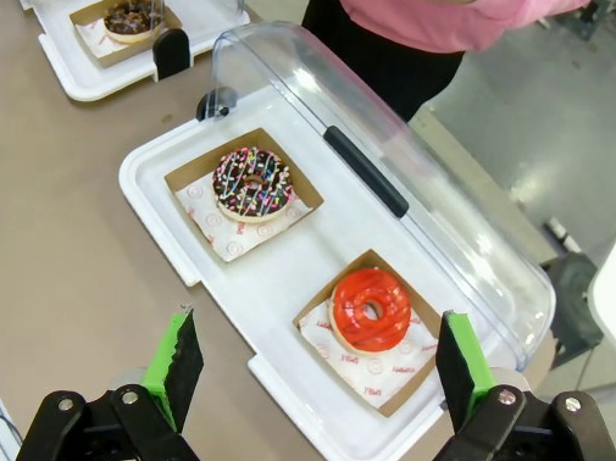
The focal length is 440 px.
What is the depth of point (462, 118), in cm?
209.0
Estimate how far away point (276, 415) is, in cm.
42.2
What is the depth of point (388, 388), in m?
0.450
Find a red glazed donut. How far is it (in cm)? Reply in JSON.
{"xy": [372, 288], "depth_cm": 47.1}
